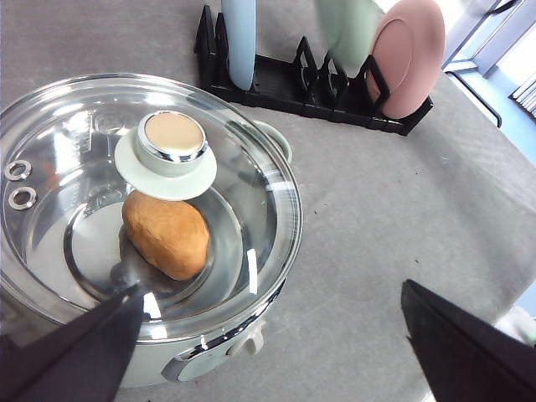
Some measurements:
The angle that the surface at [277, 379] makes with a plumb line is 90°.
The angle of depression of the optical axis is 49°.
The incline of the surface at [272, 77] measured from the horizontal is 0°.
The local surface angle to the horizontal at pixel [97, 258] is 4°.
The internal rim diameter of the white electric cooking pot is 22.6 cm.
